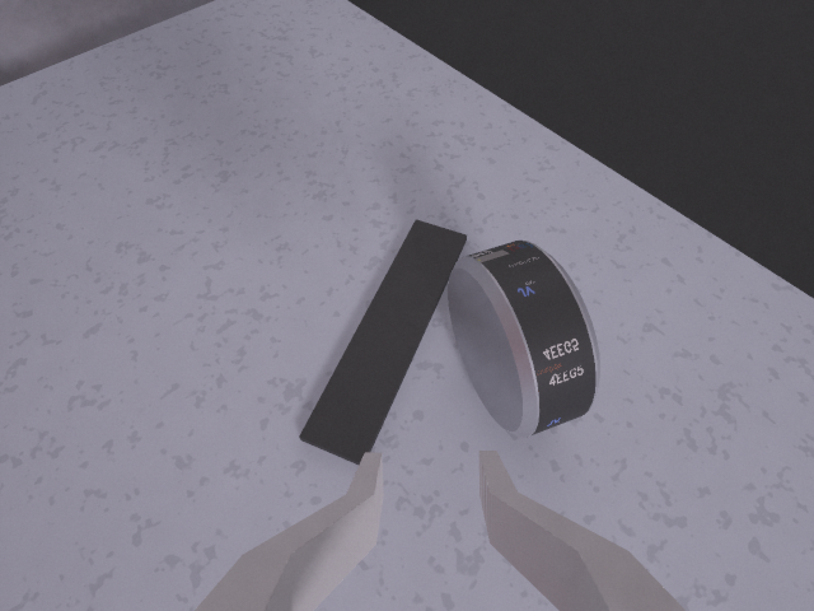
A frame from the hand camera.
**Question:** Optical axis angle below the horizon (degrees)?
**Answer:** 58

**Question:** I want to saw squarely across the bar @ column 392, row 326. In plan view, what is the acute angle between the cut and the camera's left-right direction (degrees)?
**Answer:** 23

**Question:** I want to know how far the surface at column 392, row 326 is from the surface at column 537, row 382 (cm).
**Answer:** 10.7

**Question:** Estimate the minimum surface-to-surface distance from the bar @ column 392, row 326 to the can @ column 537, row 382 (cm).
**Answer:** 1.8

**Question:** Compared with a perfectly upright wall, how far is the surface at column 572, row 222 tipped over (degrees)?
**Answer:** 90

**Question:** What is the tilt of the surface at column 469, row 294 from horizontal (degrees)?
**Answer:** 90

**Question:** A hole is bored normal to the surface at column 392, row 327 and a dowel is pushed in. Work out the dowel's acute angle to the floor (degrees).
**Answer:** 90

